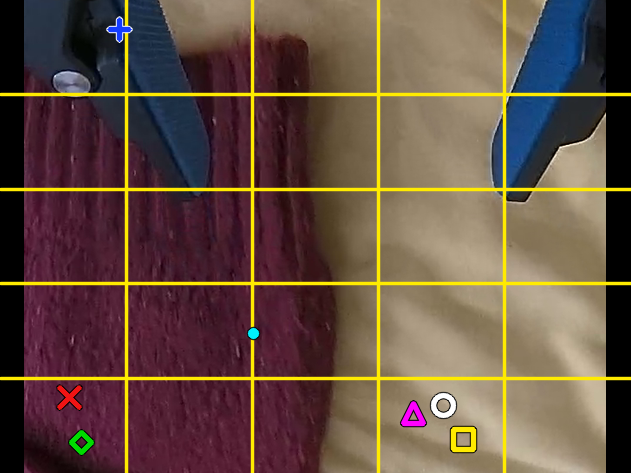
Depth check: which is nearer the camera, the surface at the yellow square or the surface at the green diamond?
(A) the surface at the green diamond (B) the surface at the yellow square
B

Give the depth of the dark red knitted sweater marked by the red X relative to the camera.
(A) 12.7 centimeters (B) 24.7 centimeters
B

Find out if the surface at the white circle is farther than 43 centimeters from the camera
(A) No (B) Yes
A

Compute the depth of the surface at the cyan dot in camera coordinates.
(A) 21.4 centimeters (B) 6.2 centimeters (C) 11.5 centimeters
A

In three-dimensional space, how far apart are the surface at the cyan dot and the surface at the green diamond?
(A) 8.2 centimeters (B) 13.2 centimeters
B

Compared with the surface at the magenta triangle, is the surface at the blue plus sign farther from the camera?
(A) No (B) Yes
A

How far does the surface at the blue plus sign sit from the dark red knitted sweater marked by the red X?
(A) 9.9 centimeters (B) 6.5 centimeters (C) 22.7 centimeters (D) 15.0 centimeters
C

